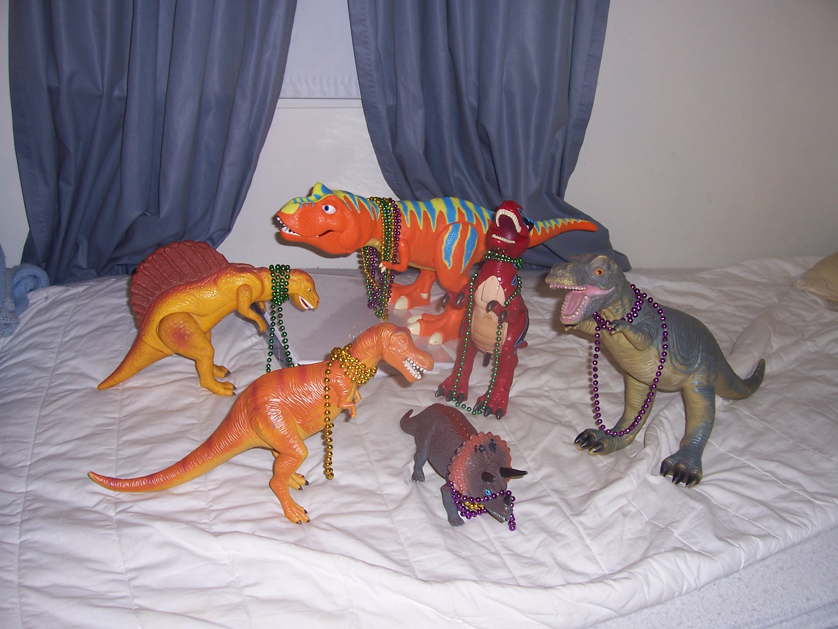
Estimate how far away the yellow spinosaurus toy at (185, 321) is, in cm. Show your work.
Endpoints: (98, 386), (310, 276)
Actual size ≈ 34.6 cm
Size in pixels = √((310 − 98)² + (386 − 276)²) = 239 px
Focal length ≈ 820 px
Depth = focal length × actual size ÷ size in pixels = 820 × 34.6 ÷ 239 = 118.7 cm
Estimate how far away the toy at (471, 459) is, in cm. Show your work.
Endpoints: (409, 410), (512, 530)
Actual size ≈ 18.6 cm
Size in pixels = √((512 − 409)² + (530 − 410)²) = 158 px
Depth = focal length × actual size ÷ size in pixels = 820 × 18.6 ÷ 158 = 96.5 cm
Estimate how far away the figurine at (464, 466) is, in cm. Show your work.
Endpoints: (411, 410), (515, 529)
Actual size ≈ 18.6 cm
Size in pixels = √((515 − 411)² + (529 − 410)²) = 158 px
Depth = focal length × actual size ÷ size in pixels = 820 × 18.6 ÷ 158 = 96.5 cm
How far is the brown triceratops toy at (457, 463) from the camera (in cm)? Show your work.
Endpoints: (409, 410), (512, 530)
Actual size ≈ 18.6 cm
Size in pixels = √((512 − 409)² + (530 − 410)²) = 158 px
Depth = focal length × actual size ÷ size in pixels = 820 × 18.6 ÷ 158 = 96.5 cm
